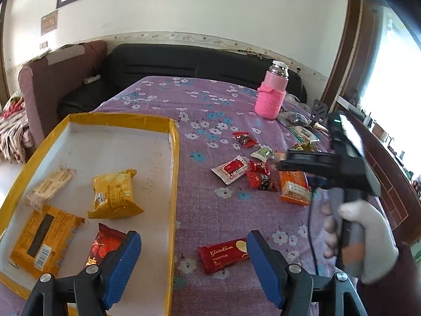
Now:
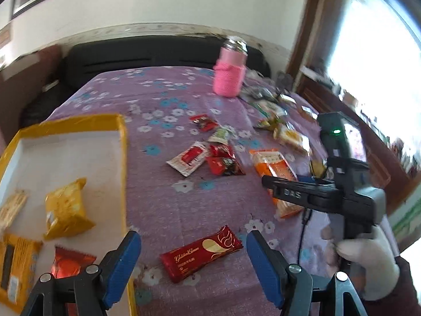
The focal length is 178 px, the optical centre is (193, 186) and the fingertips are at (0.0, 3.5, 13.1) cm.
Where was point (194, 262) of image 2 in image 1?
[227, 258]
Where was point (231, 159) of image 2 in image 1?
[267, 175]
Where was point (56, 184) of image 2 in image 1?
[103, 170]
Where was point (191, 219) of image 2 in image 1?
[228, 222]
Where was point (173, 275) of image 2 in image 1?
[206, 266]
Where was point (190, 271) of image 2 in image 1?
[222, 265]
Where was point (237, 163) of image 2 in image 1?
[272, 180]
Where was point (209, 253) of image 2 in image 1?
[241, 252]
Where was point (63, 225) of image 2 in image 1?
[112, 206]
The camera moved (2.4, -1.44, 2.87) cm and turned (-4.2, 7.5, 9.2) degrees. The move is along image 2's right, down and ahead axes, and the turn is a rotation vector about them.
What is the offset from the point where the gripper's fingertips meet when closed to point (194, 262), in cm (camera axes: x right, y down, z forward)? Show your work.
Match in image 1: (227, 258)
Lens distortion: small
Corrected for the turn = (227, 258) rotated by (4.2, -7.5, -9.2) degrees = (212, 238)
Shift in y = 238 - 262 = -24 px
Pixels from centre = 238 - 186 = 52 px
Depth = (focal length * move down - pixels from centre * move ahead) / shift = (178 * (-1.44) - 52 * 2.87) / (-24) = (-256.32 - 149.24) / (-24) = -405.56 / (-24) = 16.9 cm
Right of the camera ≈ 0.1 cm
Down from the camera ≈ 7.7 cm
Offset = (right, down, depth) - fingertips = (0.1, 7.7, 16.9) - (0.0, 3.5, 13.1) = (0.1, 4.2, 3.8) cm
Between the fingers? no
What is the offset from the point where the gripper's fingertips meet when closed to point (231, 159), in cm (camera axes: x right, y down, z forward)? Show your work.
Match in image 1: (267, 175)
Lens distortion: small
Corrected for the turn = (267, 175) rotated by (4.2, -7.5, -9.2) degrees = (238, 153)
Shift in x = 238 - 231 = 7 px, too small to triangulate
Depth ≈ 26.9 cm
Right of the camera ≈ 5.9 cm
Down from the camera ≈ -4.2 cm
Offset = (right, down, depth) - fingertips = (5.9, -4.2, 26.9) - (0.0, 3.5, 13.1) = (5.9, -7.7, 13.8) cm
Between the fingers? no
